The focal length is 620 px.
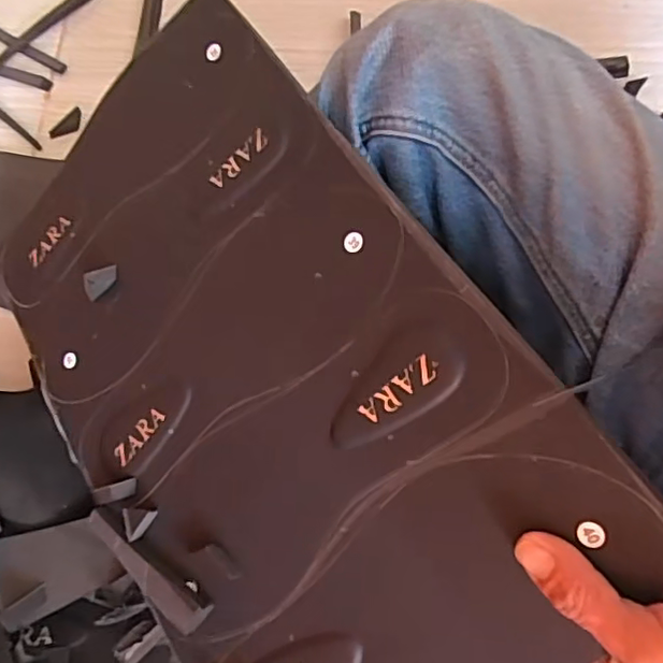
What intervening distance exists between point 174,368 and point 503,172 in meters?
0.228

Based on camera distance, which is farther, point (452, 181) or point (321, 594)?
point (452, 181)

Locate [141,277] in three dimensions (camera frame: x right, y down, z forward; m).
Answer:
(-0.123, -0.034, 0.399)

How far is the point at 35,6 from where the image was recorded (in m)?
0.633

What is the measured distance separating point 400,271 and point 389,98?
11.3cm

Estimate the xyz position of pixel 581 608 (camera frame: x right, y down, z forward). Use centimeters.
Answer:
(9.7, 10.7, 24.2)

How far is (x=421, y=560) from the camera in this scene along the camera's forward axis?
296 mm

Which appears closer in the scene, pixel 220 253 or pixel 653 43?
pixel 220 253

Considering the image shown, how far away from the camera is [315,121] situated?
1.154 feet

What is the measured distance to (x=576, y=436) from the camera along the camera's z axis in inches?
10.30

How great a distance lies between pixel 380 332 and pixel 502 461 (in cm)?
8.4

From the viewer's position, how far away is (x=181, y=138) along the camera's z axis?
15.92 inches

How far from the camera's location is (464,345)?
29.0cm

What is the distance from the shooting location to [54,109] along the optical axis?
0.586 m

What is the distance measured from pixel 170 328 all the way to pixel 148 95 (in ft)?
0.534

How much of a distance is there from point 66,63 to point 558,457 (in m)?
0.577

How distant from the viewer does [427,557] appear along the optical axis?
0.294 metres

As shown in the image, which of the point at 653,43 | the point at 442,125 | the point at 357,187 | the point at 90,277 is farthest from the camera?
the point at 653,43

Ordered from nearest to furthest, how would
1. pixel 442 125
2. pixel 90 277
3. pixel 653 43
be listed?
1. pixel 442 125
2. pixel 90 277
3. pixel 653 43

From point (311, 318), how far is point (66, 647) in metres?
0.268

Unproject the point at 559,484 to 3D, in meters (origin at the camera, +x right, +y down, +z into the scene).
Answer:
(0.096, 0.064, 0.265)

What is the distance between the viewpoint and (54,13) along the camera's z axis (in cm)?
61.0

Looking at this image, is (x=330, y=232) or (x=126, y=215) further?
(x=126, y=215)
